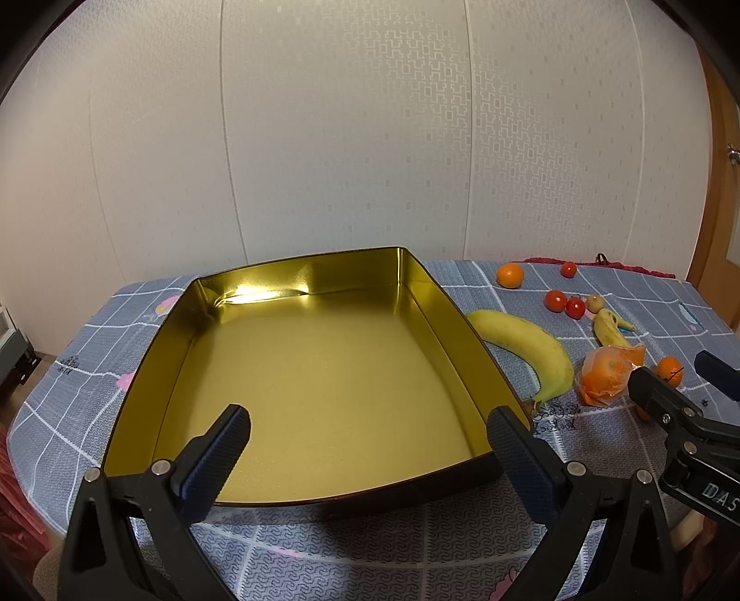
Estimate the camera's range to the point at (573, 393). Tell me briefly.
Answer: About 208 mm from the camera.
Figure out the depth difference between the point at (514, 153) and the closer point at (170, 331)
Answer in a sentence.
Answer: The gap is 108 mm.
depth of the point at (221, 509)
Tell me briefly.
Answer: Looks like 107 mm.
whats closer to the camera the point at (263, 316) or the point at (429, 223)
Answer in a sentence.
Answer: The point at (263, 316) sits closer.
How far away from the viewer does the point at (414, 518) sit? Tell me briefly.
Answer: 143 mm, roughly.
